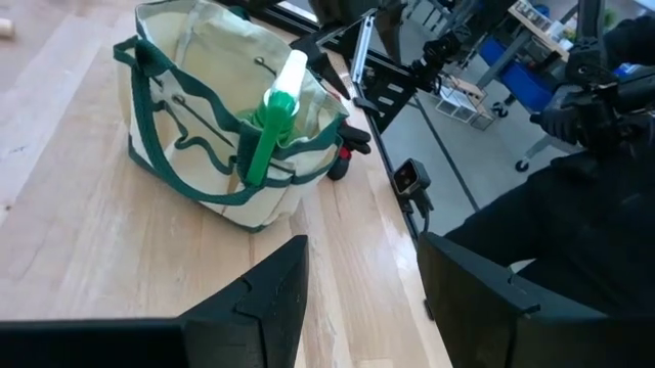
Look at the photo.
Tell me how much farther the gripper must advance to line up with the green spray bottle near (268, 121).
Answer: about 0.102 m
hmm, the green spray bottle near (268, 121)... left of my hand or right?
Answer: left
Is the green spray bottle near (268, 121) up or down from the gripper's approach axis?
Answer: up
